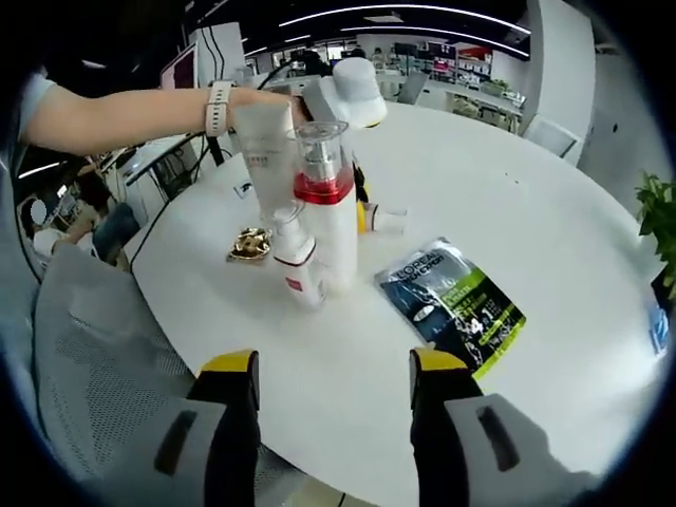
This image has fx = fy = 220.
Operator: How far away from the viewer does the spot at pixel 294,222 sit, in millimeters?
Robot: The camera is 139 mm from the spot at pixel 294,222.
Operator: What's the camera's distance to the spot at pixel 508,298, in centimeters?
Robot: It's 19.7 cm away.
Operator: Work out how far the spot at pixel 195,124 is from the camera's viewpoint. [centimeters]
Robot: Depth: 15.9 cm.
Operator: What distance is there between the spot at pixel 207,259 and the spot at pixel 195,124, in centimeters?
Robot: Roughly 19.3 cm.
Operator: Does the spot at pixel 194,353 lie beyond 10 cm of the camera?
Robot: yes
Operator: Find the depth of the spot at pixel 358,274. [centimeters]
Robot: Close to 24.8 cm.
